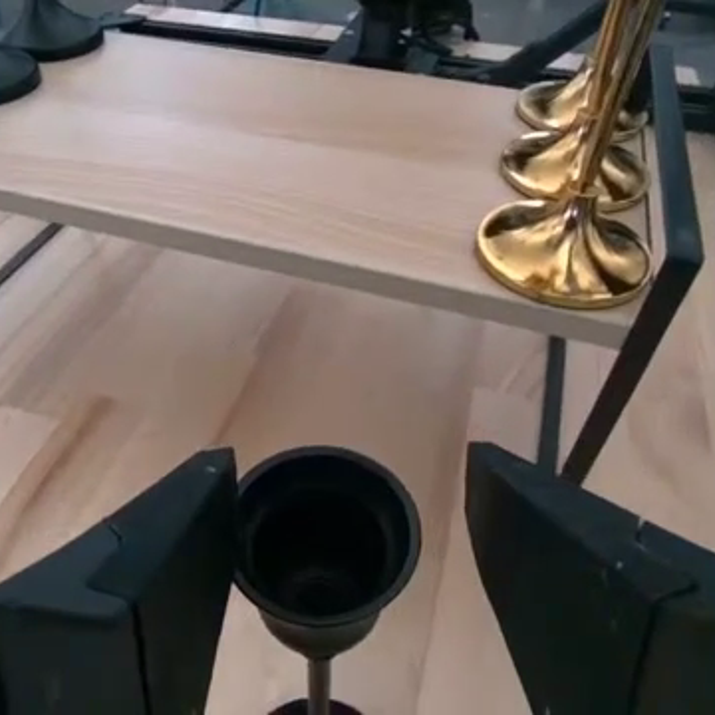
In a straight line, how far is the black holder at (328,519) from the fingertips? 11 mm
